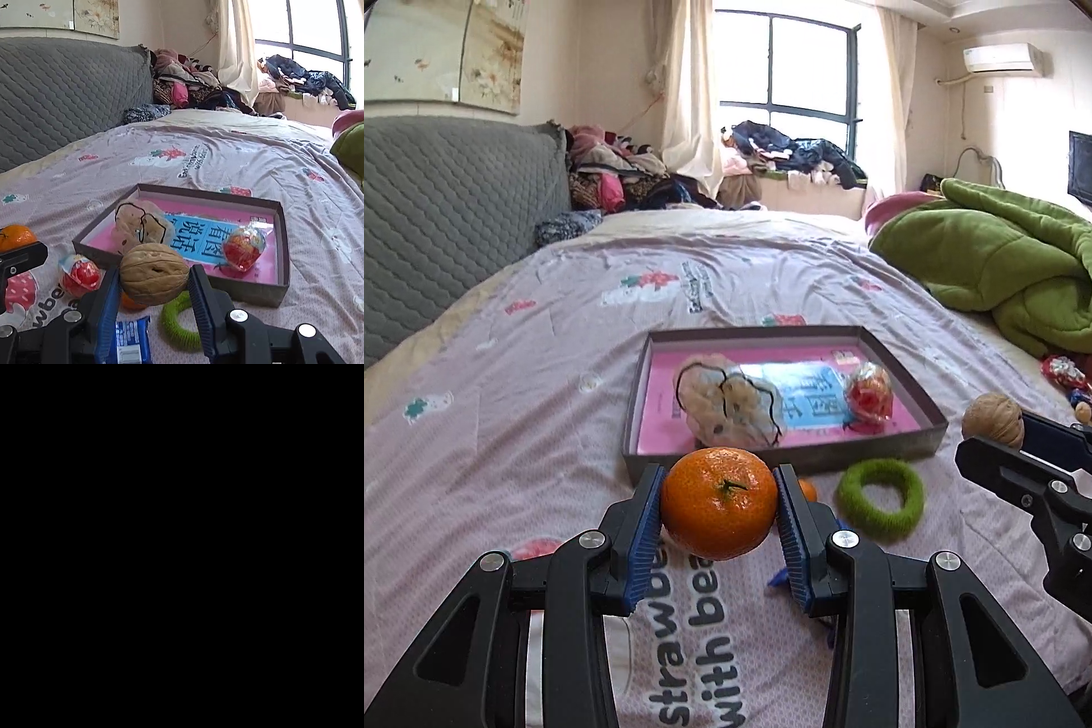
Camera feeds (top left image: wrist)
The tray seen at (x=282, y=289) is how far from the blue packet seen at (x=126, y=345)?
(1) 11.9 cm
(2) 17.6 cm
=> 2
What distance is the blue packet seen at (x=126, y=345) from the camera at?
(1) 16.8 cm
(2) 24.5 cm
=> 1
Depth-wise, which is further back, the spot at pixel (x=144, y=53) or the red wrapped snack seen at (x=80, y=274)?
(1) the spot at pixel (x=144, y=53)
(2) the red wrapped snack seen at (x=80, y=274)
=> 1
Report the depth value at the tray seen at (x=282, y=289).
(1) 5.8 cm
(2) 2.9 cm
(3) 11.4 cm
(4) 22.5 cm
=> 4
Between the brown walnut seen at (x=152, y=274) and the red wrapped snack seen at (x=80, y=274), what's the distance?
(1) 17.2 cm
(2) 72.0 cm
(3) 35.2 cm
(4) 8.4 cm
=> 1
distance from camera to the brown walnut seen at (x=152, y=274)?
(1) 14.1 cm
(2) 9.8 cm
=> 2
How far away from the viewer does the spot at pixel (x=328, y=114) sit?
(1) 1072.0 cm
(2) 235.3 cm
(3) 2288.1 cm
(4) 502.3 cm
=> 2
